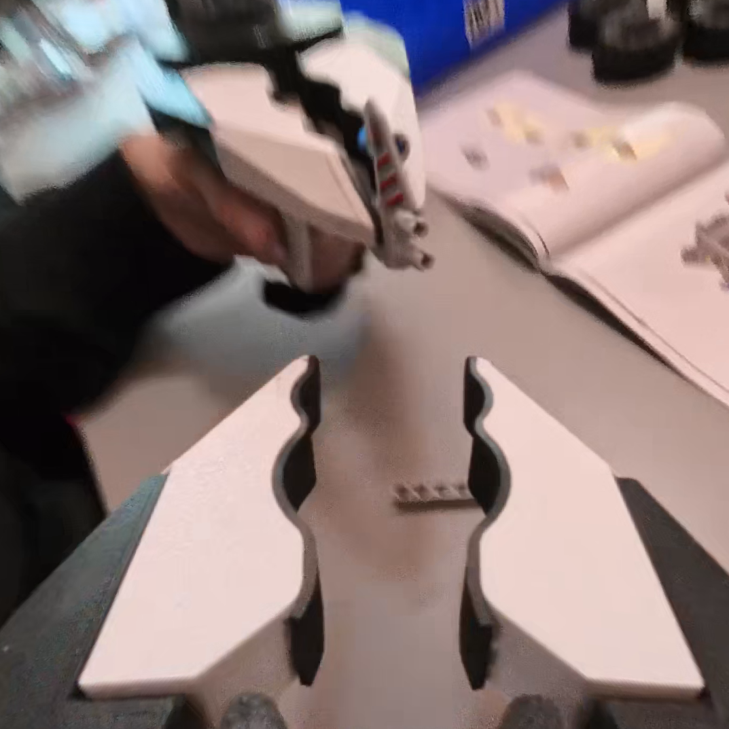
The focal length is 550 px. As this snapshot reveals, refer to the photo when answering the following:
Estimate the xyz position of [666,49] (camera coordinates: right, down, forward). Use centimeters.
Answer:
(20.1, -20.6, 37.4)

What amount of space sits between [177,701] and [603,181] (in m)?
0.310

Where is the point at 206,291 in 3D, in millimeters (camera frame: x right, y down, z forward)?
(-100, -44, 361)

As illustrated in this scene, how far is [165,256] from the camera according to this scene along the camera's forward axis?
29.5 cm

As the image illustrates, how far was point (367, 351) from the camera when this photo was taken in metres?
0.286

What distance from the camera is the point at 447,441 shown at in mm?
235

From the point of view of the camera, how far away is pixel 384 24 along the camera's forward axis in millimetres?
412

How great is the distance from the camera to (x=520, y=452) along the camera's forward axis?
3.75 inches

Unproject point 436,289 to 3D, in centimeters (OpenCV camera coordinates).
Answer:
(4.0, -4.0, 30.4)

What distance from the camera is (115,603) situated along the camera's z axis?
0.230 ft

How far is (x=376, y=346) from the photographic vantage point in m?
0.286

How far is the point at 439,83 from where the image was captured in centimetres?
46.9

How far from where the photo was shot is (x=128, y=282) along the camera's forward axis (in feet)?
0.994

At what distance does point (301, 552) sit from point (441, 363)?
198 mm
